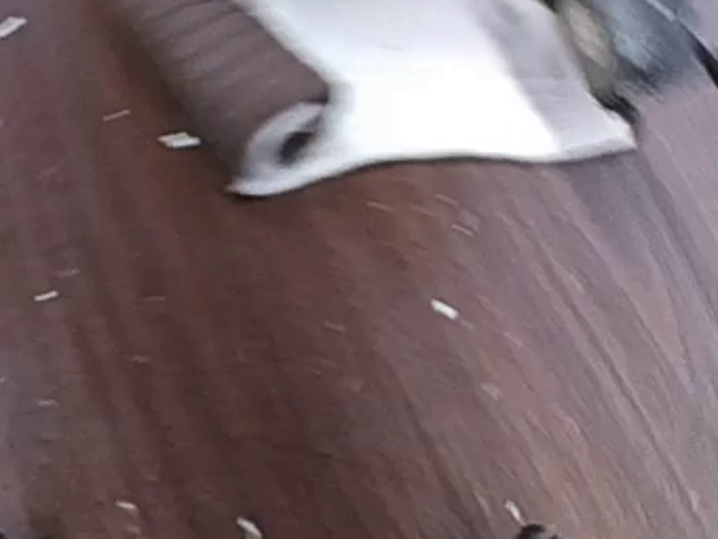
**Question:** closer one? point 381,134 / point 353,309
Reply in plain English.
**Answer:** For point 381,134 versus point 353,309, closer to the camera is point 353,309.

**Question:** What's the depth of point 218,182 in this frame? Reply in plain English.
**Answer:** The camera depth at point 218,182 is 15.5 cm.

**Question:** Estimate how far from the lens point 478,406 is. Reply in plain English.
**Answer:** Measured from the camera, point 478,406 is 16.1 cm away.

